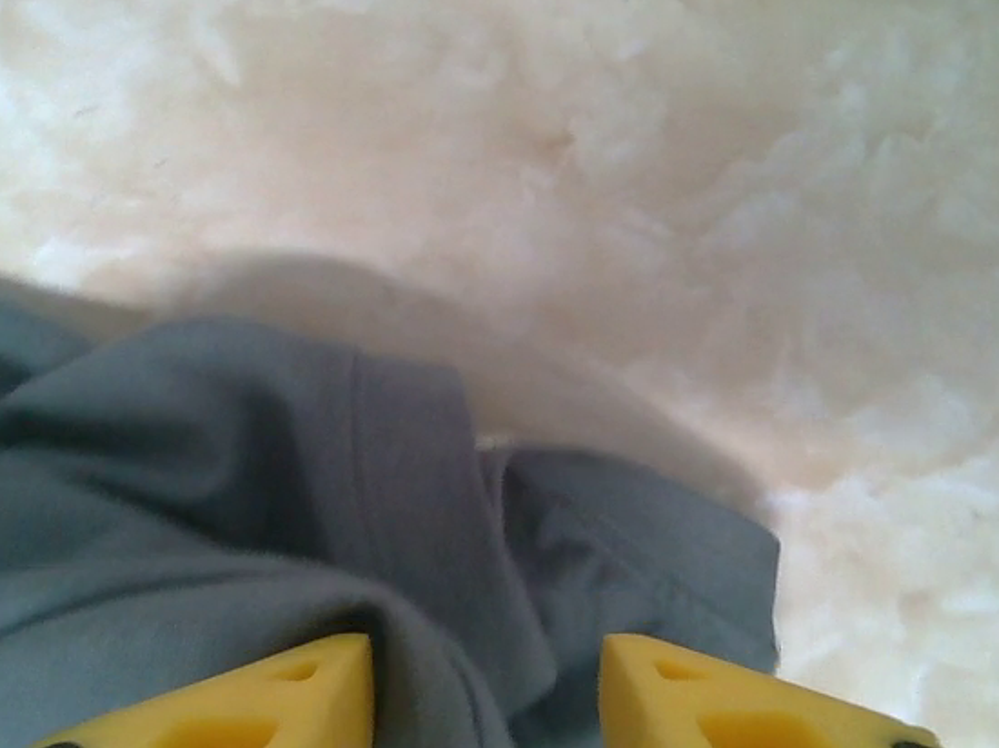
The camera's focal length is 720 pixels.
Q1. Along the approach axis only, how far from the fingertips to the slate blue-grey cloth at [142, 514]? A rough figure will do. Use a full sentence.
A1. The slate blue-grey cloth lies ahead of the gripper tips, along the gripper axis, by 0.05m.

Q2. Estimate the left/right move needed to align the gripper with the slate blue-grey cloth. A rough figure will do. Use a full sentence.
A2. The side-to-side move that centers the gripper on the slate blue-grey cloth is 0.07m to the left.

